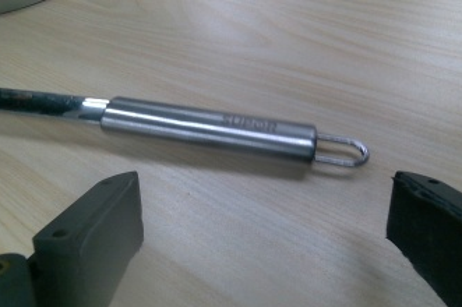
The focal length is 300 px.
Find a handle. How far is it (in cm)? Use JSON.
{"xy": [282, 138], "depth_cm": 13.5}
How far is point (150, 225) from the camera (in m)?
0.13
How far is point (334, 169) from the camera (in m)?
0.14
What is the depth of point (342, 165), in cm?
13.7
